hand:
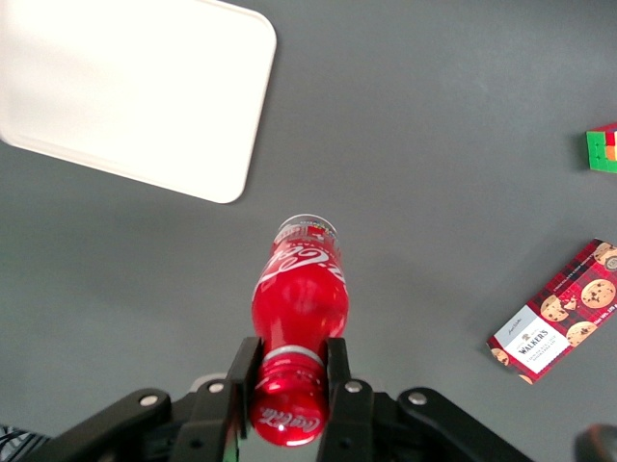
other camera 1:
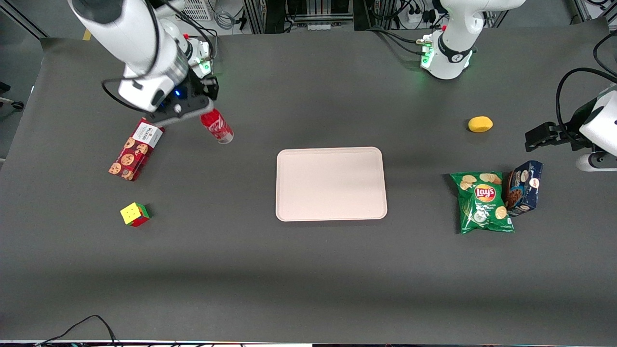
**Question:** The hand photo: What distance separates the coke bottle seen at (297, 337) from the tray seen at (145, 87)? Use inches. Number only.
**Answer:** 20

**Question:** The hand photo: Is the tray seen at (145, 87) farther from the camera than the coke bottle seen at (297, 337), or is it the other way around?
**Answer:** tray

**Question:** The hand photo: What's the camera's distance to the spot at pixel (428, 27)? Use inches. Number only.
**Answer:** 19

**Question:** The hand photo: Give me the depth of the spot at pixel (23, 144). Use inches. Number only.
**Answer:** 22

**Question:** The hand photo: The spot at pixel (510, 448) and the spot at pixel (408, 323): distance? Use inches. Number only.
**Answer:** 22

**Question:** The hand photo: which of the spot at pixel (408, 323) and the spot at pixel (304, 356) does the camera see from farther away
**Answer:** spot at pixel (408, 323)

